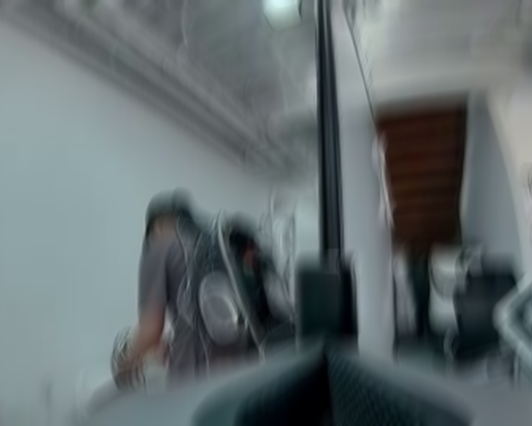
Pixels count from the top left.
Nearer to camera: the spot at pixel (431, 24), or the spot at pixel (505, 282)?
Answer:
The spot at pixel (505, 282)
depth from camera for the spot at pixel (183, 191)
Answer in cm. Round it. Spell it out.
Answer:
Two hundred thirty-nine centimetres
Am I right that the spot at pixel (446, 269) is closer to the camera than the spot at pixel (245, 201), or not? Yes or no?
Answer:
Yes
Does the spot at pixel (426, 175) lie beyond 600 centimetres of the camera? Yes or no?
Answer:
No
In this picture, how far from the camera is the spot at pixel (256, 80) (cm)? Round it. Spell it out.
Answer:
Two hundred twenty-one centimetres
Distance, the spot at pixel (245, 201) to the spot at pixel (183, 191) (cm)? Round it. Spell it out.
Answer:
One hundred centimetres
